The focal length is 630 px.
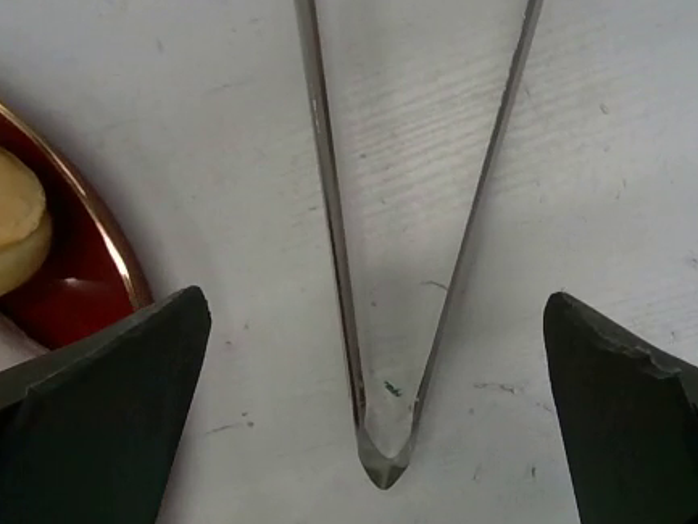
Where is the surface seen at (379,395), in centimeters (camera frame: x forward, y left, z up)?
(25.6, -1.3, -5.4)

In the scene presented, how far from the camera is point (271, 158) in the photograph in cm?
25.5

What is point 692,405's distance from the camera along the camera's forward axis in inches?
3.13

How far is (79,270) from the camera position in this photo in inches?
10.67

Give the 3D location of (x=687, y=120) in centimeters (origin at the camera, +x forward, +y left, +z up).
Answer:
(22.2, -12.5, 5.2)

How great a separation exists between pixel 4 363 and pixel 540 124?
8.81 inches

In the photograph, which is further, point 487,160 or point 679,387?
point 487,160

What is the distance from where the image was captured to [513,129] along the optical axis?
23.5cm

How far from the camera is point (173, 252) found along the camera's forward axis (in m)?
0.267

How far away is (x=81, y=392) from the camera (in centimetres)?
9.7

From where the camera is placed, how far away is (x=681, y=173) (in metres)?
0.224

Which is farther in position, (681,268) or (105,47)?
(105,47)

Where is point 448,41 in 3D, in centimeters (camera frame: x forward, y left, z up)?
(23.6, -3.8, 8.5)

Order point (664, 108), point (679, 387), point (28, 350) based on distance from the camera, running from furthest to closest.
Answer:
point (28, 350)
point (664, 108)
point (679, 387)

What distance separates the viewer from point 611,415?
102 millimetres

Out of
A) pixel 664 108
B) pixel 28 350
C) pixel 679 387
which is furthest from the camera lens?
pixel 28 350

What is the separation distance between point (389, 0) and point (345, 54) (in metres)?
0.026

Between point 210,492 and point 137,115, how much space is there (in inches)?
6.33

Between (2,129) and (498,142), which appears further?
(2,129)

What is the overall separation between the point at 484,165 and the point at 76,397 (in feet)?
0.587

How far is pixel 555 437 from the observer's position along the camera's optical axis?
0.244 metres

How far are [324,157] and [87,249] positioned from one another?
4.17 inches

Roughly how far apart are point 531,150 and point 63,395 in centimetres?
18.9
